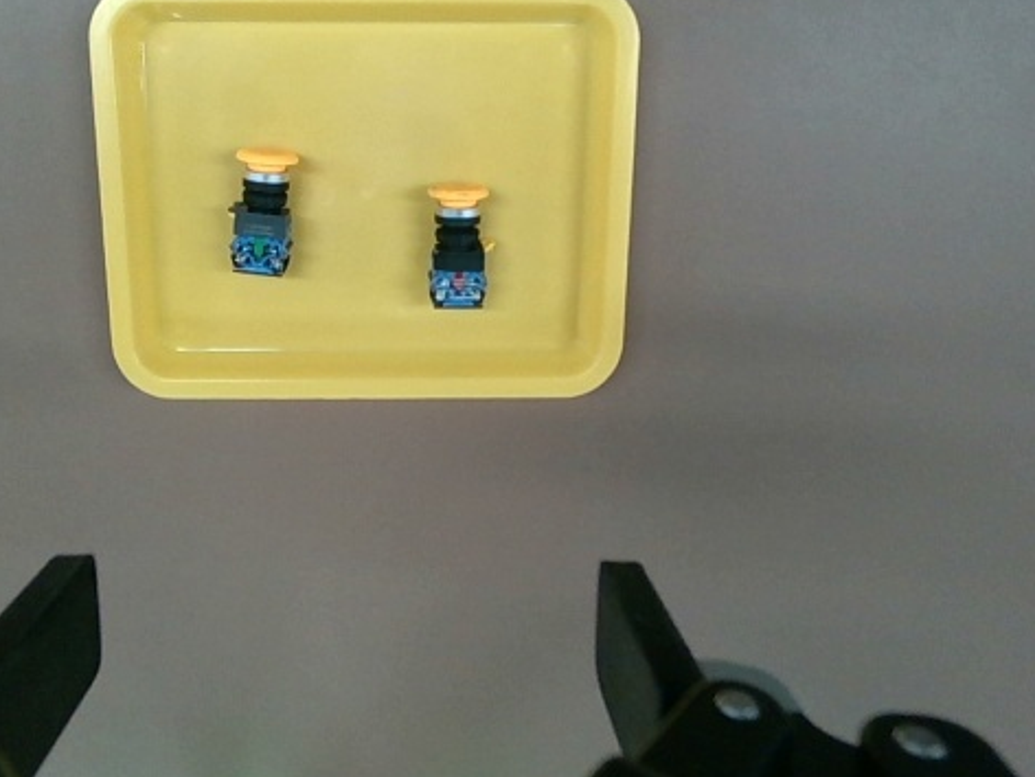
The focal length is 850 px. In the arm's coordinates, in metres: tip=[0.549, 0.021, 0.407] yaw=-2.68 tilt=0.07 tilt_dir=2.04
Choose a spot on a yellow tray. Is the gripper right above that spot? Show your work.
Yellow tray: pixel (400, 84)
Going straight down, the gripper lands at: (390, 249)
Gap right in the image ~ 0.009 m
Gap up in the image ~ 0.107 m
Image right, in the arm's axes = (cos(yaw), sin(yaw)) = (cos(-2.68), sin(-2.68)) = (-0.895, -0.445)
Image up, in the arm's axes = (-sin(yaw), cos(yaw)) = (0.445, -0.895)
Move = gap right * image right + gap up * image up = 0.009 * (-0.895, -0.445) + 0.107 * (0.445, -0.895) = (0.040, -0.100) m
Goal = tip + move = (0.549, 0.021) + (0.040, -0.100) = (0.589, -0.079) m
Distance to move = sqrt(0.040**2 + (-0.100)**2) = 0.108 m
Lined up (within 0.02 m)? 0.108 >= 0.02, so no
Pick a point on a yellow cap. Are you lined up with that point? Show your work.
Yellow cap: pixel (268, 161)
Going straight down, the gripper lands at: (390, 249)
Gap right in the image ~ -0.073 m
Gap up in the image ~ 0.061 m
Image right, in the arm's axes = (cos(yaw), sin(yaw)) = (cos(-2.68), sin(-2.68)) = (-0.895, -0.445)
Image up, in the arm's axes = (-sin(yaw), cos(yaw)) = (0.445, -0.895)
Move = gap right * image right + gap up * image up = -0.073 * (-0.895, -0.445) + 0.061 * (0.445, -0.895) = (0.092, -0.022) m
Goal = tip + move = (0.549, 0.021) + (0.092, -0.022) = (0.641, -0.001) m
Distance to move = sqrt(0.092**2 + (-0.022)**2) = 0.095 m
Lined up (within 0.02 m)? 0.095 >= 0.02, so no
